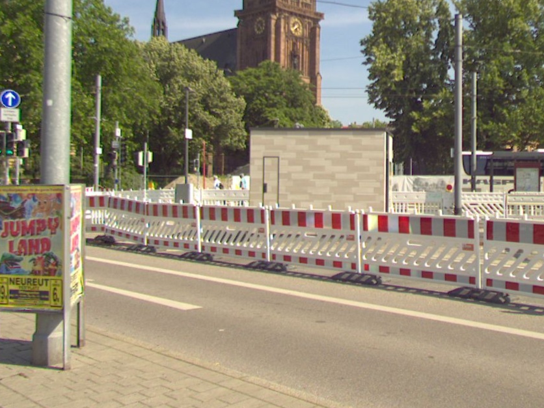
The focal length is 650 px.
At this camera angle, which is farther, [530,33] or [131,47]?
[131,47]

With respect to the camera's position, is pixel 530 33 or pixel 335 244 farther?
pixel 530 33

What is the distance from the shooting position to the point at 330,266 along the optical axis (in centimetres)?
1056

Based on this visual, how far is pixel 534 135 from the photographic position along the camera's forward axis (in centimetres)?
5229

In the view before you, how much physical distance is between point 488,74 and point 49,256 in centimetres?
4360

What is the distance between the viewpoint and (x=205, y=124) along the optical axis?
67247 millimetres

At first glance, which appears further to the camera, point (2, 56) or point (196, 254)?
point (2, 56)

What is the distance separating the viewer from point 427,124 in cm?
5302

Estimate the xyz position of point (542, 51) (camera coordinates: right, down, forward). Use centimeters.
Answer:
(2272, -1245, 5144)

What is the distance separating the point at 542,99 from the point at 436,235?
155 ft

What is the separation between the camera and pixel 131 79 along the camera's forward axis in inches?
2489

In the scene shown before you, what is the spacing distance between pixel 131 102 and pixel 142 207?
49.0 metres

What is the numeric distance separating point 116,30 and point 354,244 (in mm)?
52677

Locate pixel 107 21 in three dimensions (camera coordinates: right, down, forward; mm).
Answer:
(-15060, -16528, 62427)

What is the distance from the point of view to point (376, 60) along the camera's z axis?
54.6 meters

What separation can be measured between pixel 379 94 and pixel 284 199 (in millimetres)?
39925

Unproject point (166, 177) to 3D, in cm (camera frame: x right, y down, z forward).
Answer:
(-1120, -291, 7361)

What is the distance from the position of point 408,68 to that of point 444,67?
3.25 meters

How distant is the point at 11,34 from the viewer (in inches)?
2279

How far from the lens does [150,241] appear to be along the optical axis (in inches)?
589

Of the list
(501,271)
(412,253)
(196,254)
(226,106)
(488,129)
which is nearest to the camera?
(501,271)

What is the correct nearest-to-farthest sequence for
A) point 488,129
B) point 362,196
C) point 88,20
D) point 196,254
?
point 196,254, point 362,196, point 488,129, point 88,20

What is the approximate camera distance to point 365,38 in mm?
64571
